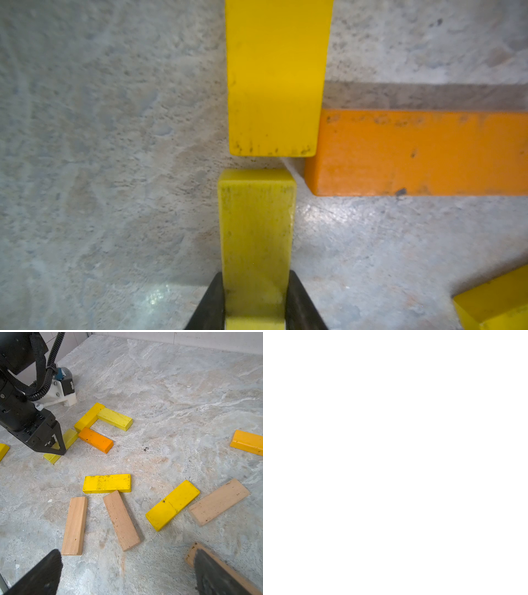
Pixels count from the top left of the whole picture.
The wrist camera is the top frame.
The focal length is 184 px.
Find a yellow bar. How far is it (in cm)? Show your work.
Pixel: (255, 229)
Edge pixels: (221, 249), (291, 249)
Apparent size = 291 - 221 = 70 px
Physical size ~ 2.7 cm
Depth = focal length * physical size / apparent size = 184 * 2.7 / 70 = 7.1 cm
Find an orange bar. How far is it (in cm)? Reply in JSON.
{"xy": [414, 154], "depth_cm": 6.2}
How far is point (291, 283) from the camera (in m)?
0.079
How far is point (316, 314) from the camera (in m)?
0.064
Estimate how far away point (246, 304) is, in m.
0.079
